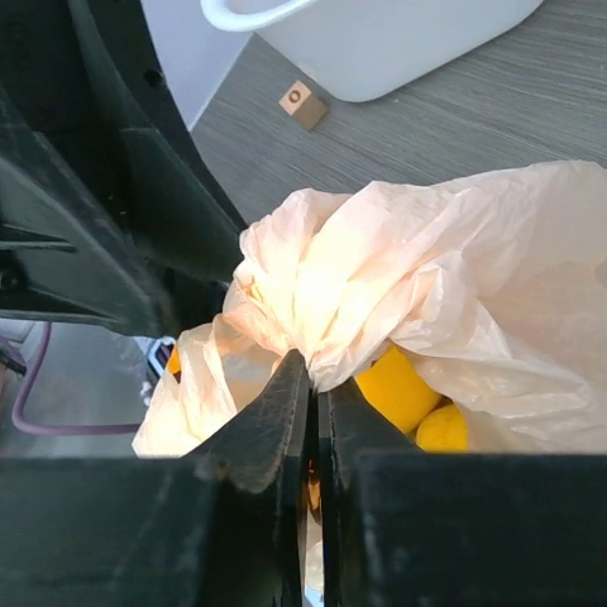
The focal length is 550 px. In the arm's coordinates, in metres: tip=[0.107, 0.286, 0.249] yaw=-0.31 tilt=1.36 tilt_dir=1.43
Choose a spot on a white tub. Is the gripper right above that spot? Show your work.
White tub: at (363, 44)
Where the gripper would land: (556, 466)
Gap right in the picture ≈ -0.070 m
Gap up in the picture ≈ 0.311 m
Picture right, in the arm's axes = (cos(yaw), sin(yaw)) = (cos(-0.31), sin(-0.31)) = (0.952, -0.305)
Picture up, in the arm's axes = (-sin(yaw), cos(yaw)) = (0.305, 0.952)
Move = gap right × picture right + gap up × picture up = -0.070 × (0.952, -0.305) + 0.311 × (0.305, 0.952) = (0.028, 0.317) m
New position = tip + move = (0.107, 0.286) + (0.028, 0.317) = (0.135, 0.603) m
Distance to move = √(0.028² + 0.317²) = 0.318 m
Lined up (within 0.02 m)? 0.318 ≥ 0.02, so no
